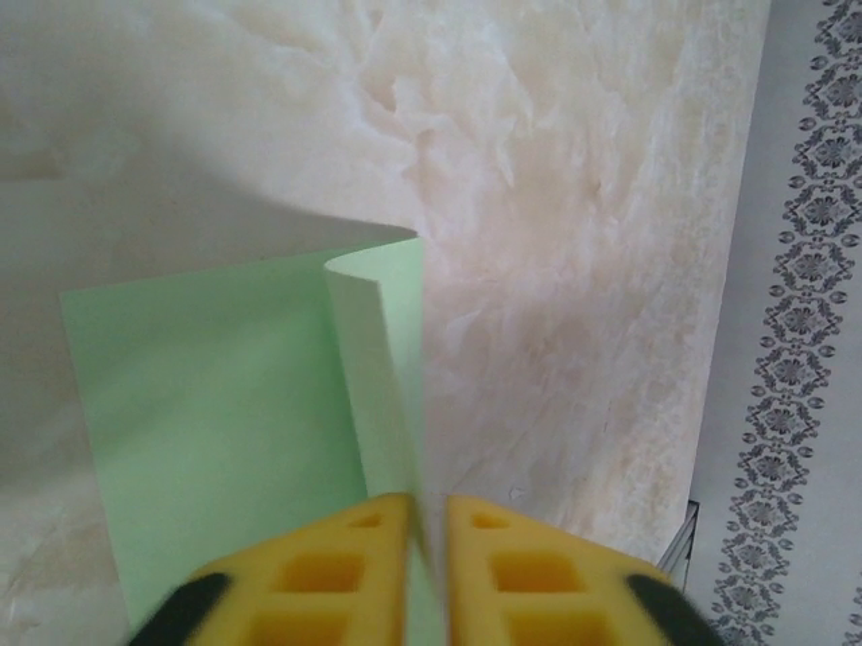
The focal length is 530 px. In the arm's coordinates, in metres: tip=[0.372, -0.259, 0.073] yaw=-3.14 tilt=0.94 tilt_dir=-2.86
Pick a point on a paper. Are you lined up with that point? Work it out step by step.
Paper: pixel (232, 438)
Spot straight below the gripper: (243, 438)
Offset right in the image ≈ -0.003 m
Offset up in the image ≈ 0.001 m
Image right, in the arm's axes = (cos(yaw), sin(yaw)) = (cos(-3.14), sin(-3.14)) = (-1.000, -0.002)
Image up, in the arm's axes = (-sin(yaw), cos(yaw)) = (0.002, -1.000)
Move = offset right × image right + offset up × image up = -0.003 × (-1.000, -0.002) + 0.001 × (0.002, -1.000) = (0.003, -0.001) m
New position = tip + move = (0.372, -0.259) + (0.003, -0.001) = (0.375, -0.260) m
Length of the move = √(0.003² + (-0.001)²) = 0.003 m
Lined up (within 0.02 m)? 0.003 < 0.02, so yes
